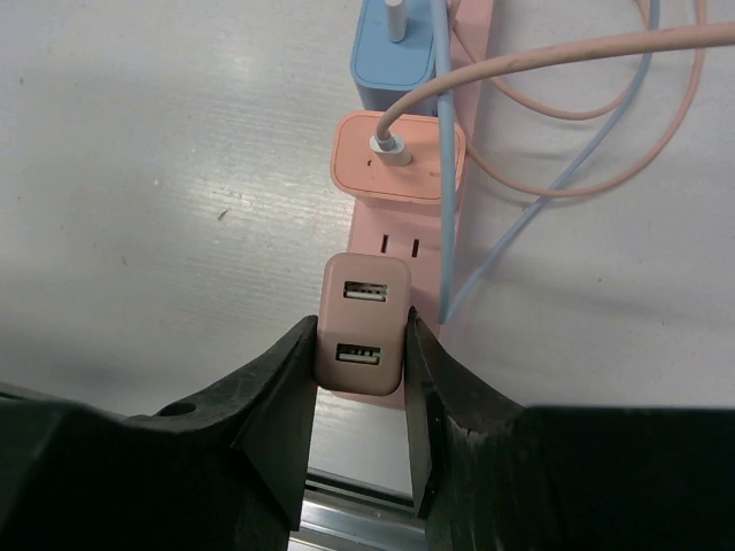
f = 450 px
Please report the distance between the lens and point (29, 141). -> approx. 250 millimetres
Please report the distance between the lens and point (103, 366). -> approx. 230 millimetres
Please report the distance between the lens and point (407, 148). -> approx. 135 millimetres
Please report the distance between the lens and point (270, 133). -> approx. 228 millimetres
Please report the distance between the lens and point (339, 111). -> approx. 224 millimetres
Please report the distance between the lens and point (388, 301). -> approx. 129 millimetres
